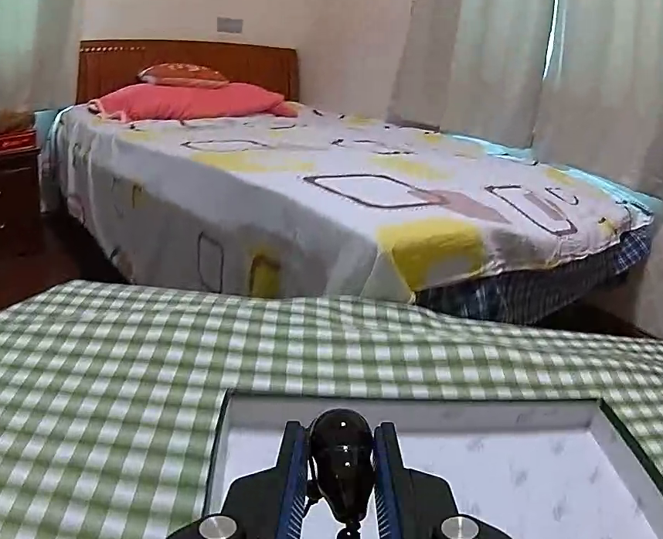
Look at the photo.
Say whether the spot at (631, 534) is located less than 60 cm from the camera that shot this. (yes/no)

Yes.

Would you say the spot at (11, 385) or the spot at (165, 533) is farther from the camera?

The spot at (11, 385).

Calculate the distance from the spot at (11, 385) to the spot at (165, 533). A rough figure will do.

22 cm.

How far into the scene is the spot at (630, 394), counting from the camera? A rough figure will do.

44 cm.

The spot at (417, 85): more than 130 cm from the lens or not? (yes/no)

Yes.

Need to know if the spot at (111, 74) is further from the camera than the spot at (81, 510). (yes/no)

Yes.

